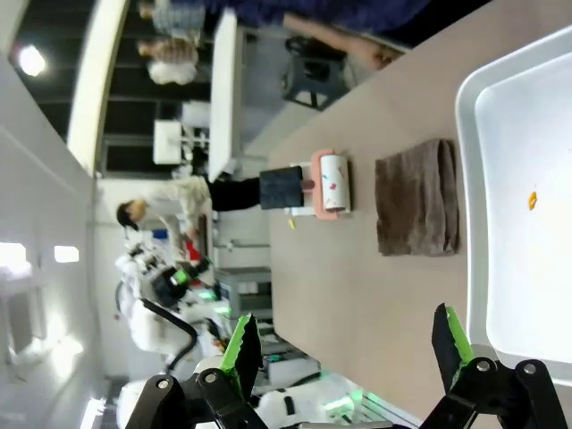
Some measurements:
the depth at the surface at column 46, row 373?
Estimated at 244.6 centimetres.
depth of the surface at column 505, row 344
30.0 centimetres from the camera.
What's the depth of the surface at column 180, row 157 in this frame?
474.6 centimetres.
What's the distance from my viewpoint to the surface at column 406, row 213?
46.2 centimetres or so.
